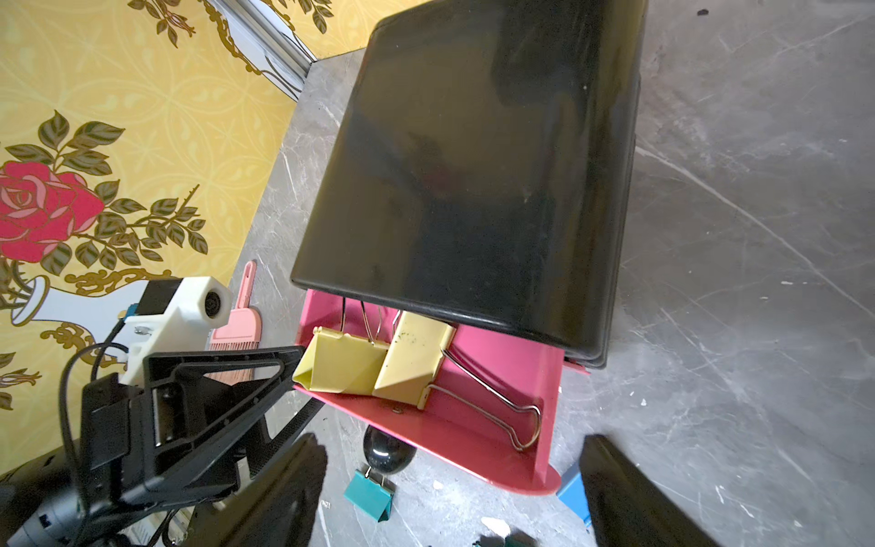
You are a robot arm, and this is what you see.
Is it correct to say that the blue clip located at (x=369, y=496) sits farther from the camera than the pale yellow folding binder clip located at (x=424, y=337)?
yes
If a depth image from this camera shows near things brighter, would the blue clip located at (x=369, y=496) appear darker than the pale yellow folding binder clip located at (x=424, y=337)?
yes
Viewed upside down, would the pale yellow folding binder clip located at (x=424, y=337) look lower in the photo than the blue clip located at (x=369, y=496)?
yes
